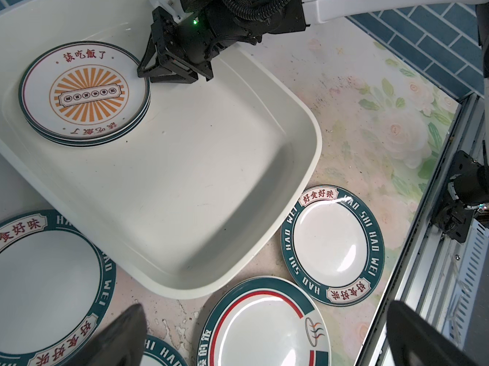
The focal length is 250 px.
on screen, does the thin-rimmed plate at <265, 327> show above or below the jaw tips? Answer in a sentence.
In the shot, the thin-rimmed plate at <265, 327> is below the jaw tips.
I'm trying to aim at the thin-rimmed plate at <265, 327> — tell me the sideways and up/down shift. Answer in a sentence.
Along its own axes, the gripper should go toward the thin-rimmed plate at <265, 327> by 0.4 centimetres right and 25.7 centimetres down.
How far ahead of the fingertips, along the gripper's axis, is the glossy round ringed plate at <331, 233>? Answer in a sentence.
The gripper's remaining advance to be level with the glossy round ringed plate at <331, 233> is 27.3 centimetres.
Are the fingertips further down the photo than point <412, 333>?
No.
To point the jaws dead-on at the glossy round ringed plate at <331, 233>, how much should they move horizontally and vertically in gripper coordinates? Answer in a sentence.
It's 11.9 centimetres right and 19.5 centimetres down in the gripper's frame.
